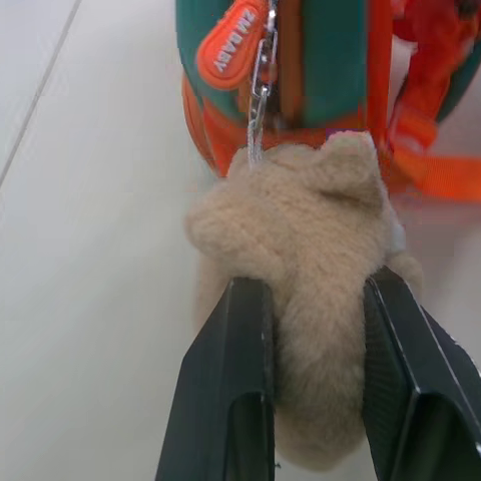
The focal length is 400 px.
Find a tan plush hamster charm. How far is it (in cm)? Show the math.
Position in the image: (302, 242)
Endpoints: (257, 164), (362, 438)
Apparent span = sqrt((362 - 257)**2 + (438 - 164)**2) = 293 px
Actual span ~ 6.4 cm
Distance = focal length * actual span / apparent span = 400 * 6.4 / 293 = 8.7 cm
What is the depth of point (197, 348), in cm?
6.6
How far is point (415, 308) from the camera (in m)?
0.070
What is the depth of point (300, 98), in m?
0.120
